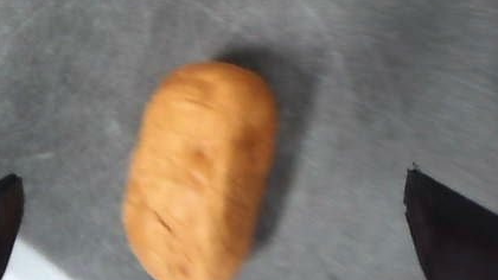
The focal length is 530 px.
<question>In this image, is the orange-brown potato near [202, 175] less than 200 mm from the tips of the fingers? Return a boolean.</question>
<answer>True</answer>
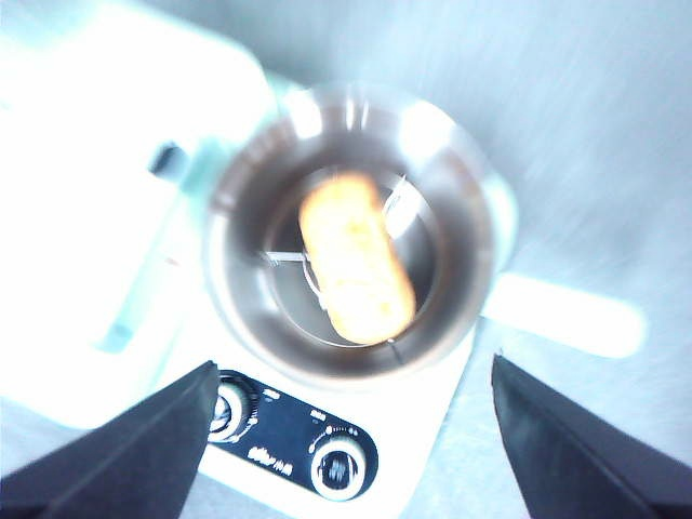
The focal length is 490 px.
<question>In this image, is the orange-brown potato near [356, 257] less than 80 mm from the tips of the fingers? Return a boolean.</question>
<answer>False</answer>
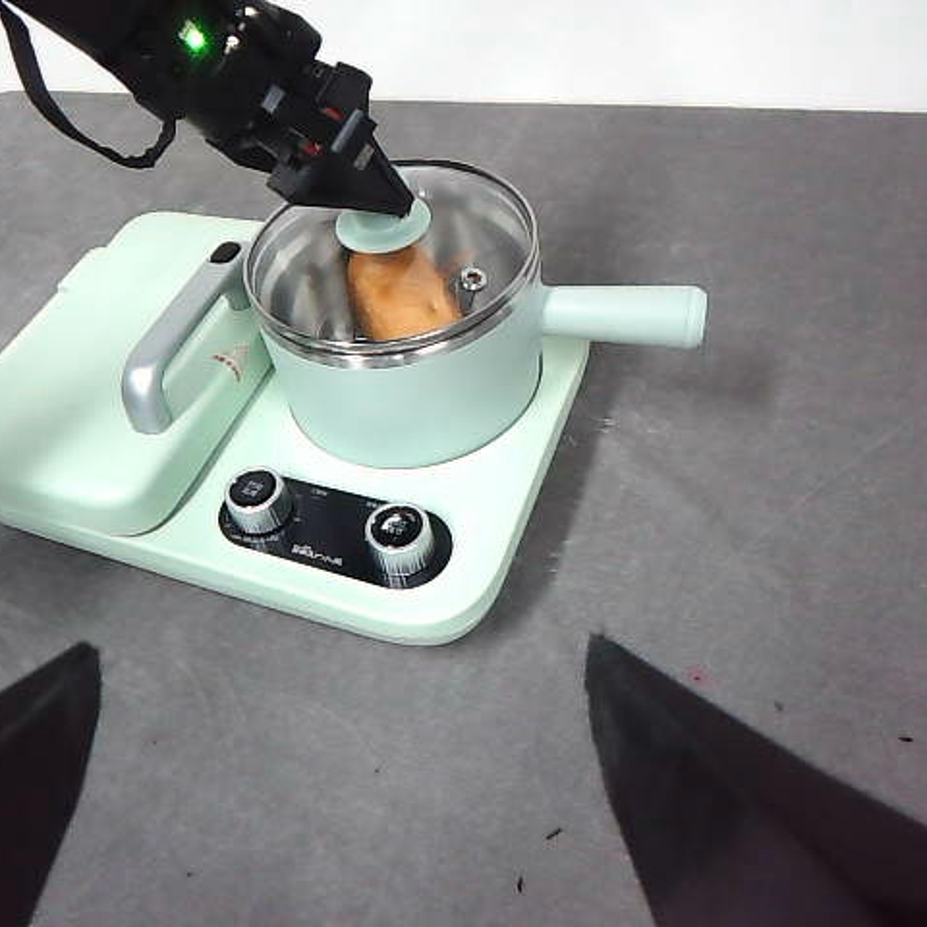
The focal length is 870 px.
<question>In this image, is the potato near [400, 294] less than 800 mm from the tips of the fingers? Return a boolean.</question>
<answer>True</answer>
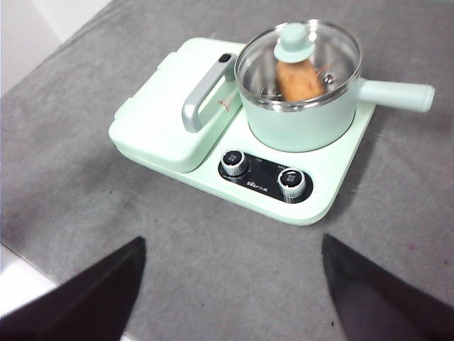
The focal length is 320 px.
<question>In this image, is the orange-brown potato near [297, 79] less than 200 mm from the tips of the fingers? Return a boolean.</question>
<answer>False</answer>
